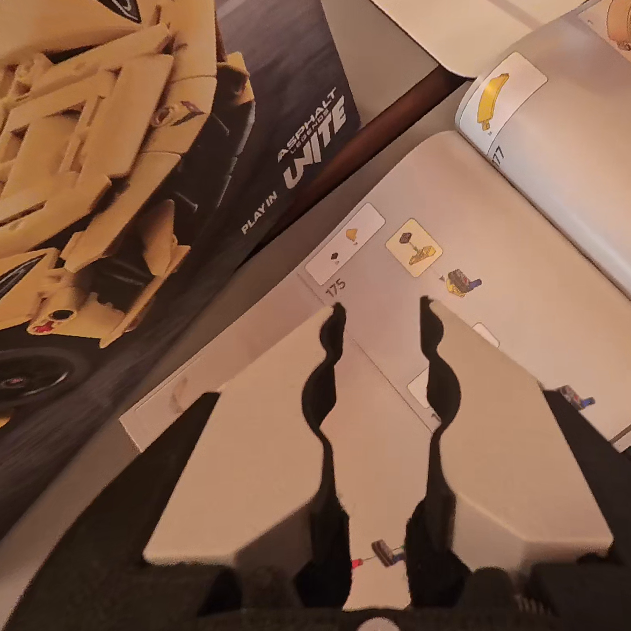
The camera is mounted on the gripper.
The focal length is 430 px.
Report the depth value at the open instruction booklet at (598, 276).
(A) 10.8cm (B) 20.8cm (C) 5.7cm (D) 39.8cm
(B) 20.8cm
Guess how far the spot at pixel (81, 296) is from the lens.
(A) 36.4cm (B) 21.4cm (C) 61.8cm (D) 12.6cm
(B) 21.4cm
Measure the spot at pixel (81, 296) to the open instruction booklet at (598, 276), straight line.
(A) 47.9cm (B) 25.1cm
(B) 25.1cm
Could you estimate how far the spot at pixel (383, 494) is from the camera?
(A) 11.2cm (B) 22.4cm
(B) 22.4cm
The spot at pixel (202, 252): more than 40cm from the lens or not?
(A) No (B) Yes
(A) No
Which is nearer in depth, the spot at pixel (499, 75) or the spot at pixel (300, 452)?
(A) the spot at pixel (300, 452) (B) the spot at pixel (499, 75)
(A) the spot at pixel (300, 452)
